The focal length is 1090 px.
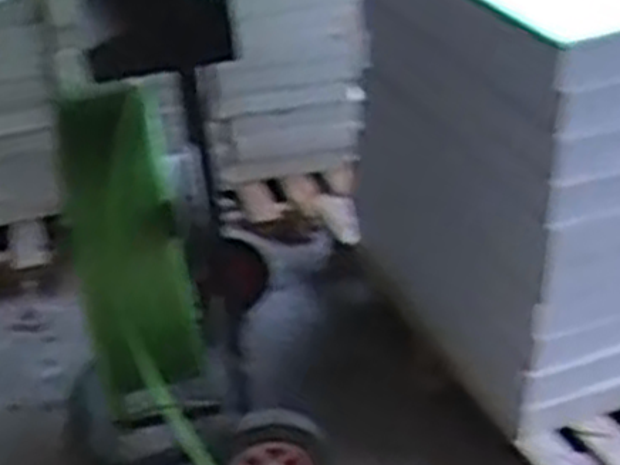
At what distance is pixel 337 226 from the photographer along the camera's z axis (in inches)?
100.08

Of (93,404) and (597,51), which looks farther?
(93,404)

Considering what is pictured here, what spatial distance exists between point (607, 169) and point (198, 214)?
87.1cm

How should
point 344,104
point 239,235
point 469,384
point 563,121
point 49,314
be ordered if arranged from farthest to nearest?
point 344,104, point 49,314, point 239,235, point 469,384, point 563,121

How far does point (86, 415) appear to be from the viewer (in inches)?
78.36

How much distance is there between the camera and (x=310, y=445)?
6.000 ft

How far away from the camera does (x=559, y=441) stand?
5.908ft

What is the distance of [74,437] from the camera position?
1.942m

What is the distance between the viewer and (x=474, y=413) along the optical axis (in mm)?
2035

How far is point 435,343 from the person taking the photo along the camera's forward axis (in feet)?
6.988

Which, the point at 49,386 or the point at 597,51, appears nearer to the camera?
the point at 597,51

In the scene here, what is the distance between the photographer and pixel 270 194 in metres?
2.830

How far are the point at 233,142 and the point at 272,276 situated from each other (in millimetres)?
667

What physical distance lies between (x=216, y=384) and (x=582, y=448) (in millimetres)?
604

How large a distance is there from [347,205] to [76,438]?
87.2cm

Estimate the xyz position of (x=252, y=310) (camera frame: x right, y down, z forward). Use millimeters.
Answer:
(-124, 168, 2338)

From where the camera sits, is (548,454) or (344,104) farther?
(344,104)

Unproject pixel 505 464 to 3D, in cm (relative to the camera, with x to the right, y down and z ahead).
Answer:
(34.6, 41.1, 196.0)

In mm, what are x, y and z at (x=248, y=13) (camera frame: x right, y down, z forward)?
(-144, -511, 2522)

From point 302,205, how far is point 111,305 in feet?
4.027

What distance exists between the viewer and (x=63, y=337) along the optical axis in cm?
239.5

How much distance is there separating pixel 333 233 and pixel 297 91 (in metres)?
0.386

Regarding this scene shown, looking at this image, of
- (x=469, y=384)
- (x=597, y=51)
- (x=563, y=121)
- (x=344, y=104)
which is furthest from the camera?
(x=344, y=104)
